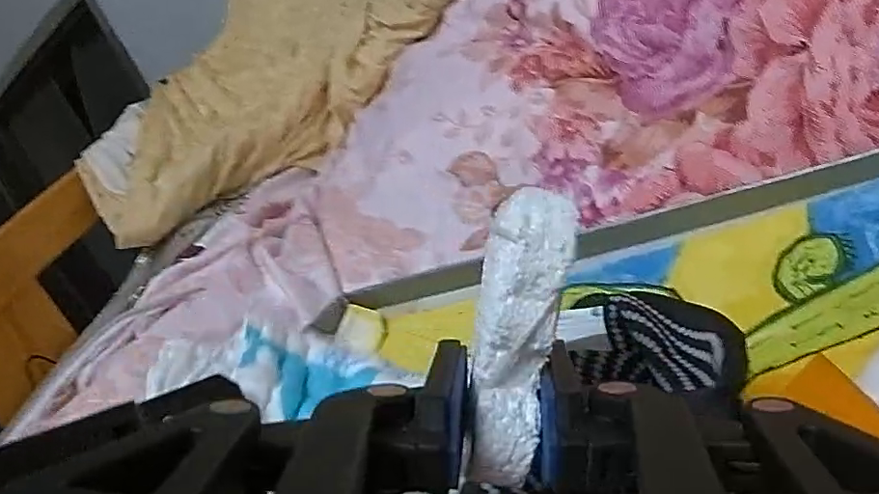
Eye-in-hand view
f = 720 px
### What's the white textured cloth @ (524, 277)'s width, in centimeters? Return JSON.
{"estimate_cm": 1.4}

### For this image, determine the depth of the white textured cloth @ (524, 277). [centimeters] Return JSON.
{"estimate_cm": 12.1}

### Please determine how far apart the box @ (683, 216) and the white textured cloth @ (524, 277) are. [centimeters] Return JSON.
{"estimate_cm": 25.0}

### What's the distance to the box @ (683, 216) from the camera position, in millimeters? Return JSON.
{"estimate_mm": 354}

